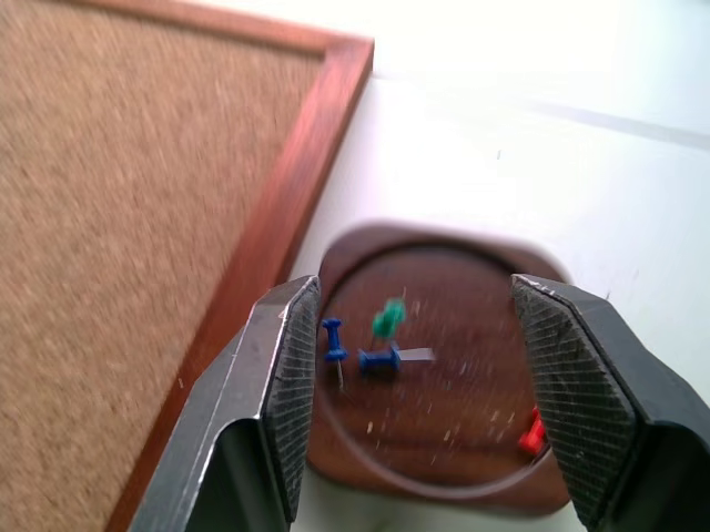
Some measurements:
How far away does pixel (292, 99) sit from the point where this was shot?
19.2 cm.

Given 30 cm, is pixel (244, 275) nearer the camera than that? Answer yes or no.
Yes.

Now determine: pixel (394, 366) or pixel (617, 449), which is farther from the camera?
Pixel (394, 366).

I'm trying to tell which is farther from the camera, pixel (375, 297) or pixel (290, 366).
Pixel (375, 297).

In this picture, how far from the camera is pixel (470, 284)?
15.2 cm.

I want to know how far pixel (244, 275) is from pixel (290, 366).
8.2 cm.

